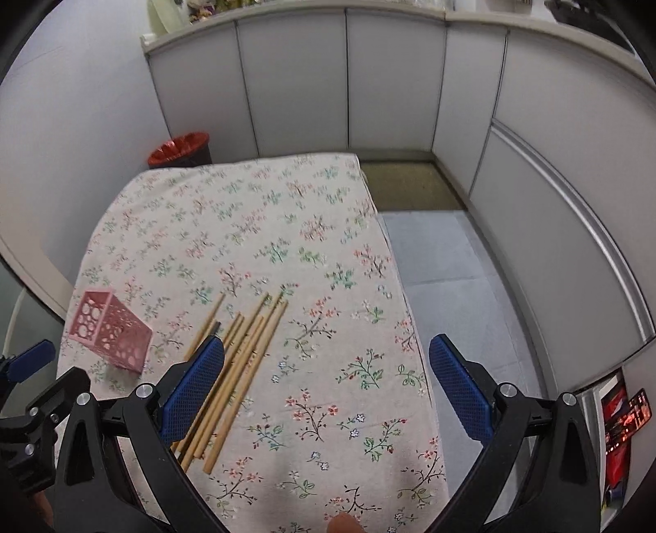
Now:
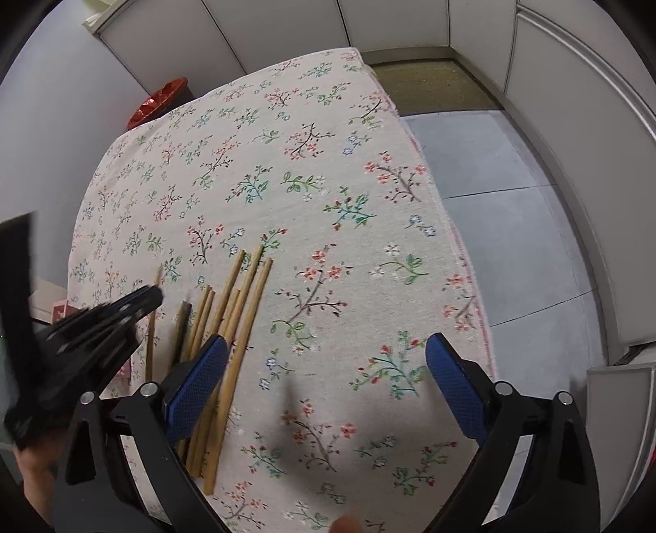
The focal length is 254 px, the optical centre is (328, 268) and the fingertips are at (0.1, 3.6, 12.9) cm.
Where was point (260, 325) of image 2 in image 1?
[276, 340]
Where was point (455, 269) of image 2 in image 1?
[403, 317]
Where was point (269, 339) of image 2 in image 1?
[282, 350]
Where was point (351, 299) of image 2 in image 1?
[339, 329]
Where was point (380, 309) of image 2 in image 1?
[356, 336]
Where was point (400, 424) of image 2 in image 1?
[367, 405]
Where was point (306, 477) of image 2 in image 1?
[300, 447]
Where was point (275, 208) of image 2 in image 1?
[291, 270]
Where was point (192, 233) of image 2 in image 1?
[224, 273]
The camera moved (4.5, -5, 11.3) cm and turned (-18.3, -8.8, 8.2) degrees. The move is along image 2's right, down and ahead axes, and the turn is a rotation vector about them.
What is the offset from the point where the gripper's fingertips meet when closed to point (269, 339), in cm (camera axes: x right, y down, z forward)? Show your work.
In image 1: (282, 350)
Lens distortion: small
Corrected for the turn = (282, 350) rotated by (18.3, 8.8, -8.2) degrees = (329, 268)
Disparity in y = 268 − 339 = -71 px
Pixels from centre = 268 − 268 = 0 px
Depth = (focal length × move down − pixels from centre × move ahead) ÷ disparity = (254 × (-5) − 0 × 11.3) ÷ (-71) = (-1270 − 0) ÷ (-71) = -1270 ÷ (-71) = 17.9 cm
Right of the camera ≈ -4.3 cm
Down from the camera ≈ 5.3 cm
From the fingertips = (right, down, depth) − fingertips = (-4.3, 5.3, 17.9) − (0.1, 3.6, 12.9) = (-4.4, 1.7, 5.0) cm
Would closing now pinch that exact spot? no
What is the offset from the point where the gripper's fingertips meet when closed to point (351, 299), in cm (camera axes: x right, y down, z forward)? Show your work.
In image 1: (339, 329)
Lens distortion: small
Corrected for the turn = (339, 329) rotated by (18.3, 8.8, -8.2) degrees = (381, 242)
Disparity in y = 242 − 299 = -57 px
Pixels from centre = 242 − 268 = -26 px
Depth = (focal length × move down − pixels from centre × move ahead) ÷ disparity = (254 × (-5) − (-26) × 11.3) ÷ (-57) = (-1270 − (-293.8)) ÷ (-57) = -976.2 ÷ (-57) = 17.1 cm
Right of the camera = (x − centre x) × depth ÷ focal length = (351 − 328) × 17.1 ÷ 254 = 1.5 cm
Down from the camera = (y − centre y) × depth ÷ focal length = (299 − 268) × 17.1 ÷ 254 = 2.1 cm
From the fingertips = (right, down, depth) − fingertips = (1.5, 2.1, 17.1) − (0.1, 3.6, 12.9) = (1.4, -1.5, 4.2) cm
Would closing now pinch that exact spot? no
